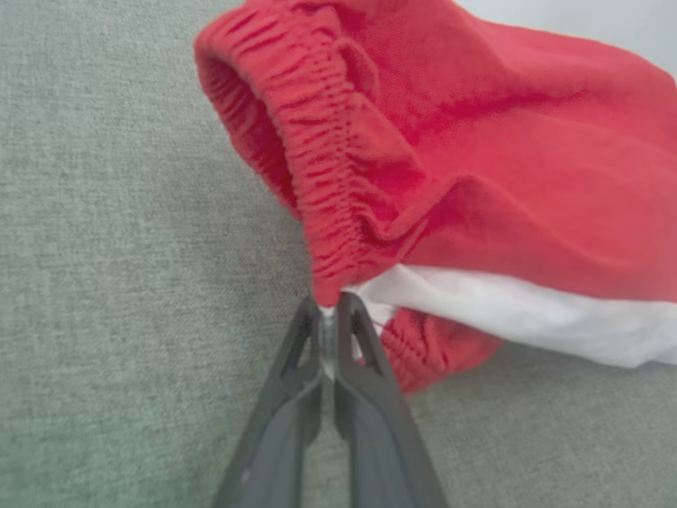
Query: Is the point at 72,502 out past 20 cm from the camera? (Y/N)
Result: N
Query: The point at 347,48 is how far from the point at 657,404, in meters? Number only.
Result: 0.188
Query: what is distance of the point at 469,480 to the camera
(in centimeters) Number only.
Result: 13.0
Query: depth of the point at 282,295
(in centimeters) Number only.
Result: 13.9
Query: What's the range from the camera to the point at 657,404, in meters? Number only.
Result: 0.186
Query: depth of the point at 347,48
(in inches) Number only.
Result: 4.3
